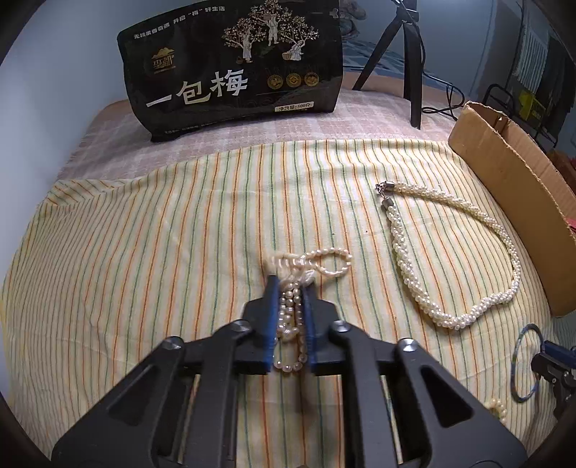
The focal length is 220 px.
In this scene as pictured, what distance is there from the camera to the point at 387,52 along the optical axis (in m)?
0.76

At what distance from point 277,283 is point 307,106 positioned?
205 mm

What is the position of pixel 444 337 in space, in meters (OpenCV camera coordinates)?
(0.093, 0.066, 0.097)

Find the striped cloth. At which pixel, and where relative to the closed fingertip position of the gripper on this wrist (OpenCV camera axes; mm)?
[144,270], offset (-93, -7, -10)

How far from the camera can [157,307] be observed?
10.8cm

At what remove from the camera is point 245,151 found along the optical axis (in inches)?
7.25

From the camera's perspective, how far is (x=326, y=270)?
125 millimetres

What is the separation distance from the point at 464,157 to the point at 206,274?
11.02 inches

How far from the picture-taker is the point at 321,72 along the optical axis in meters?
0.20

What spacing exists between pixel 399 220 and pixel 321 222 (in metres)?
0.06

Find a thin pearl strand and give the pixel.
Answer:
(326,260)

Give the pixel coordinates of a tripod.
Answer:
[407, 54]

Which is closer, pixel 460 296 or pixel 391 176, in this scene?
pixel 460 296

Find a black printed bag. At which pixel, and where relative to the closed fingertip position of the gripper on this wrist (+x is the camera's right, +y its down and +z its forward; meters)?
[234,68], offset (-0.055, -0.196, 0.048)

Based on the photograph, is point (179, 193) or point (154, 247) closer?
point (154, 247)

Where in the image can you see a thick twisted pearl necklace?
[450, 252]

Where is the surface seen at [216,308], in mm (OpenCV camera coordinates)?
(-40, 44, 111)

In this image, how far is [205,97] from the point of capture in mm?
191

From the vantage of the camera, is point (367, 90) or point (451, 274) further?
point (367, 90)

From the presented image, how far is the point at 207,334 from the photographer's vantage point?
102mm

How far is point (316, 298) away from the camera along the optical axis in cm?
10.2

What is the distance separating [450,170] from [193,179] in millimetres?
246
